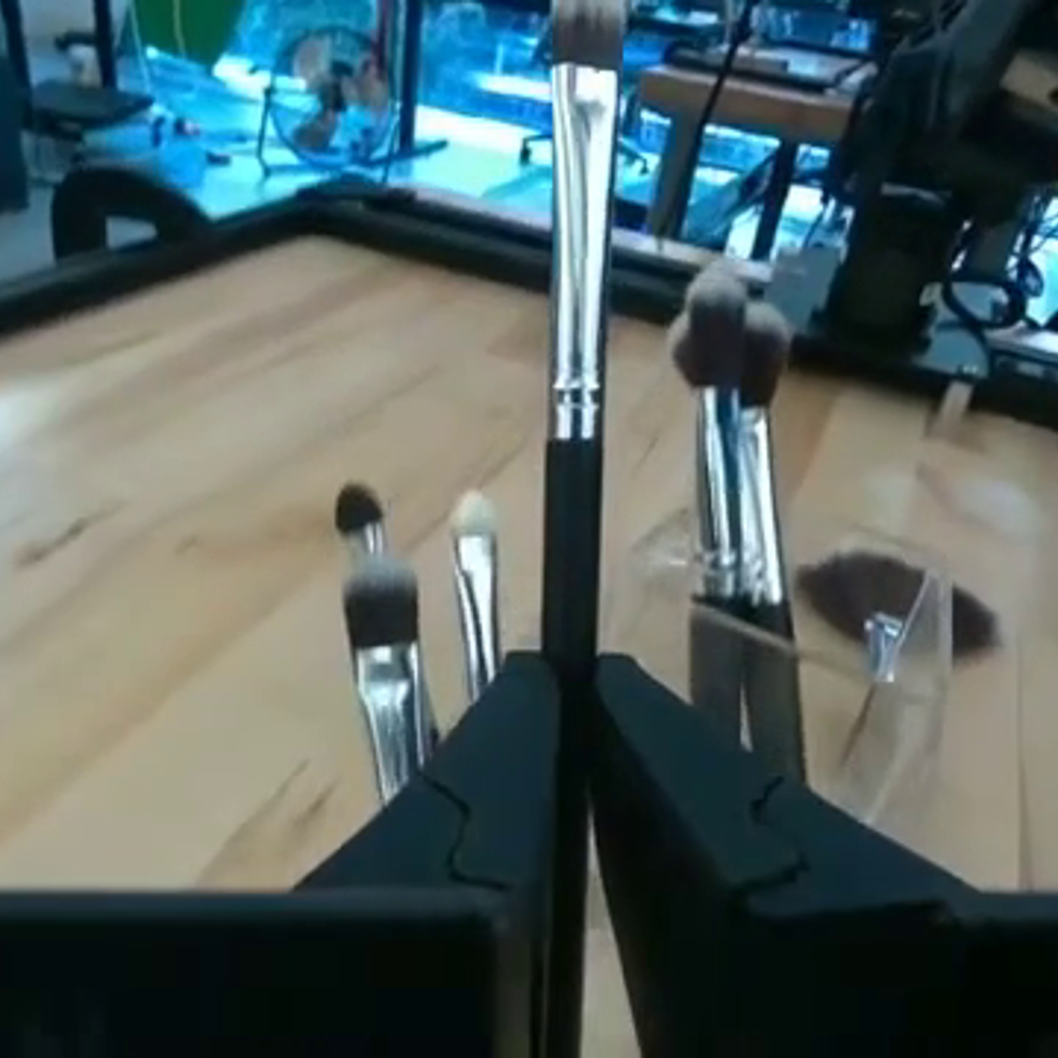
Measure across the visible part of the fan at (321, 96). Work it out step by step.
Real size ≈ 57.5 cm
Edge pixels: (264, 103), (393, 88)
Size in pixels = √((393 - 264)² + (103 - 88)²) = 130 px
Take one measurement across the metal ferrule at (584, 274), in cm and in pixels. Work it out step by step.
Real size ≈ 3.8 cm
Edge pixels: (584, 66), (584, 439)
Size in pixels = 439 - 66 = 373 px
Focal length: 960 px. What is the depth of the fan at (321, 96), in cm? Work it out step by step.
Distance = focal length × real size / size in pixels = 960 × 57.5 / 130 = 424.6 cm
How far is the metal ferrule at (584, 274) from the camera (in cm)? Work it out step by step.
Distance = focal length × real size / size in pixels = 960 × 3.8 / 373 = 9.8 cm
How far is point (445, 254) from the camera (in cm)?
61.4
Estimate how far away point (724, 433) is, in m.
0.218
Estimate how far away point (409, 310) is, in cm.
54.1
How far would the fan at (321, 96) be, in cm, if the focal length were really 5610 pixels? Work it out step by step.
Distance = focal length × real size / size in pixels = 5610 × 57.5 / 130 = 2481.3 cm
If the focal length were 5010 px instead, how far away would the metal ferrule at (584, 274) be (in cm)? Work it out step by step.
Distance = focal length × real size / size in pixels = 5010 × 3.8 / 373 = 51.0 cm
